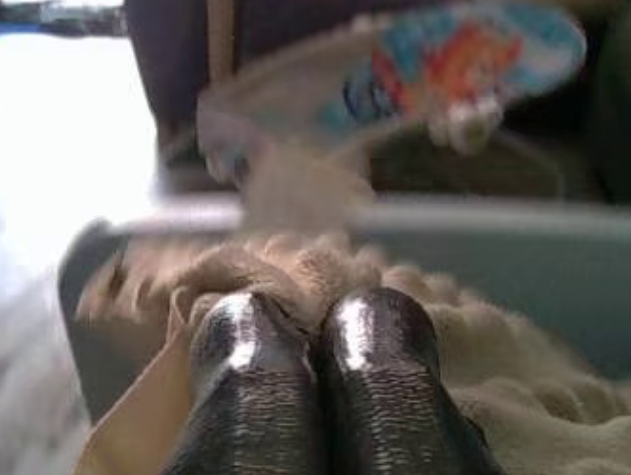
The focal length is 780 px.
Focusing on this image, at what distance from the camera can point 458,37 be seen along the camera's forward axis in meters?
1.495

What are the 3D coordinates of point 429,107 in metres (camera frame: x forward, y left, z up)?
(1.431, -0.202, 0.228)

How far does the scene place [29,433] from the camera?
1048mm

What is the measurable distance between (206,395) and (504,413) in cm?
5.0

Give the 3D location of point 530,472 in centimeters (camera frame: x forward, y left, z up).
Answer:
(9.6, -2.6, -2.9)

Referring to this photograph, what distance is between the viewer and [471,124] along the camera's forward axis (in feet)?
4.051

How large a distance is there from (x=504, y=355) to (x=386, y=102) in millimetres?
1379

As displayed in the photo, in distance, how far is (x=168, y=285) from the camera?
129 mm

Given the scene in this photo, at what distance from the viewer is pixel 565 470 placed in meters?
0.097

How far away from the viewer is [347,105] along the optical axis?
4.889ft

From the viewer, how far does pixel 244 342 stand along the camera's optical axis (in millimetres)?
80

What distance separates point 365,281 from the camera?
11.4 centimetres

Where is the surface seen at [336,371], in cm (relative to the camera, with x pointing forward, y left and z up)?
(7.7, -0.2, -1.3)

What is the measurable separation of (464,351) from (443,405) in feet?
0.183

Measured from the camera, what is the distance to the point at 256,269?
0.114 metres
